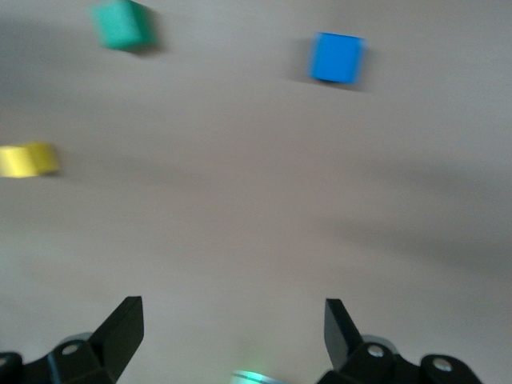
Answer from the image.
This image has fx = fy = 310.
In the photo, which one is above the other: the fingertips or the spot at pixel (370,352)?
The fingertips
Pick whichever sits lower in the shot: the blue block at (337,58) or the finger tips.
The finger tips
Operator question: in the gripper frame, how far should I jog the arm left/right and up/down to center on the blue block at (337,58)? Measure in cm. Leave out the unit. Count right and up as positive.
(10.3, 19.1)
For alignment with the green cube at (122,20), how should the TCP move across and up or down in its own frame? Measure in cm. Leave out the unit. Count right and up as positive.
(-16.1, 25.3)
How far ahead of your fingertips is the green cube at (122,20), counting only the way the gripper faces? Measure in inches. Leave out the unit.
10.3
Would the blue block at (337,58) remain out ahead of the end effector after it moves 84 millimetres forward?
Yep
